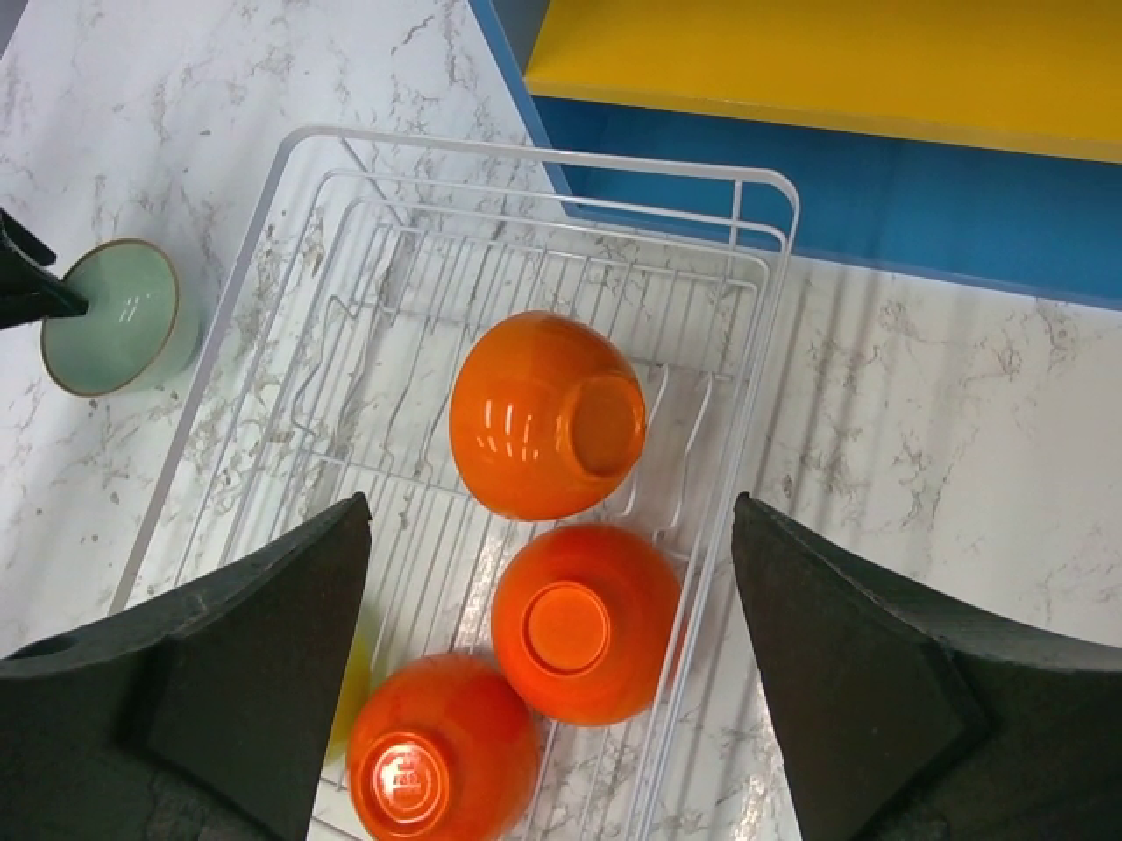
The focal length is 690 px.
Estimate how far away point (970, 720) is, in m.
0.07
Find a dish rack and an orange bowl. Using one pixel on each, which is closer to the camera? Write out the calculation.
Dish rack: at (391, 246), depth ≈ 51.5 cm
Orange bowl: at (547, 416), depth ≈ 32.8 cm
Comparison: 32.8 < 51.5
Closer to the camera: orange bowl
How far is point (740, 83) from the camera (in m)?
0.31
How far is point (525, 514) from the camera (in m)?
0.36
